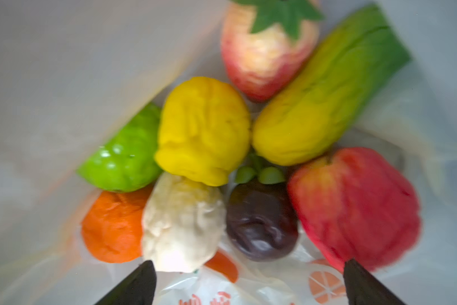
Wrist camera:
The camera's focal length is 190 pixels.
**Question:** To put a marker next to the red fruit at pixel (354, 200) on the side nearest the orange fruit at pixel (112, 229), should it go on the right or left of the red fruit at pixel (354, 200) in the photo?
**Answer:** Left.

**Question:** Which direction should a lid resting on the red fruit at pixel (354, 200) be shifted in the image to cover the orange fruit at pixel (112, 229) instead, right or left?
**Answer:** Left.

